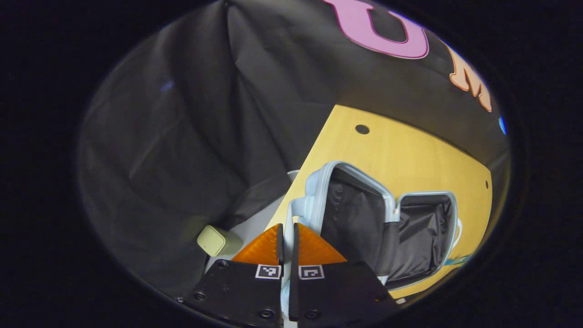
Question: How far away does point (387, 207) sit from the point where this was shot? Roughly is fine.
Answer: Approximately 26 centimetres

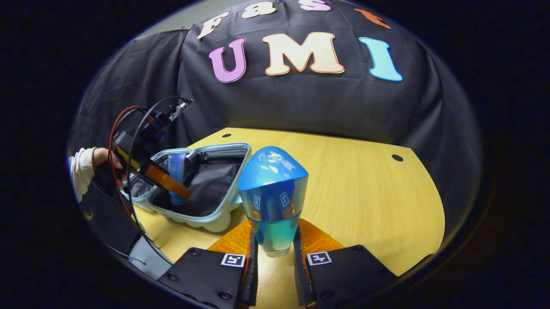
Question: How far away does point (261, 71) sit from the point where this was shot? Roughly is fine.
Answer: Approximately 55 centimetres

